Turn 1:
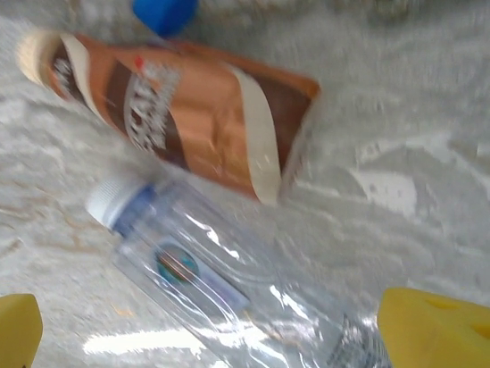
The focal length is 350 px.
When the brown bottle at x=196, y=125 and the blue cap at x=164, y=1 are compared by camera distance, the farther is the blue cap.
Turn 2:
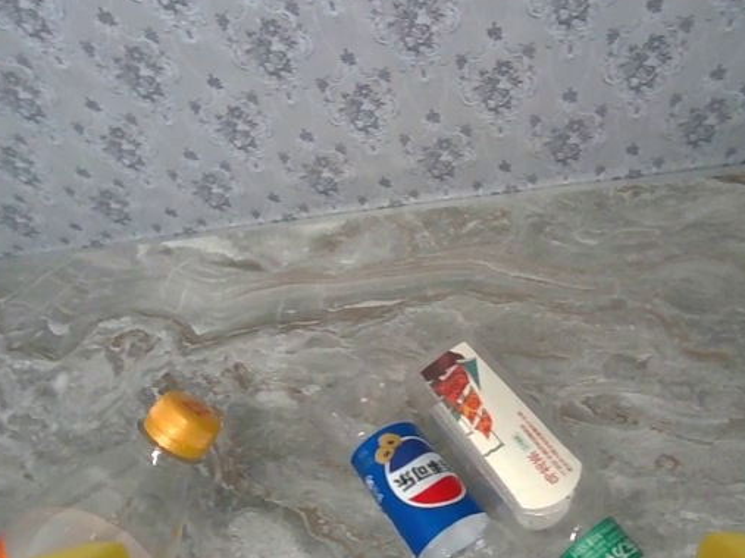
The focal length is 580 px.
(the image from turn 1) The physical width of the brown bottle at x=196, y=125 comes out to 5.1 cm.
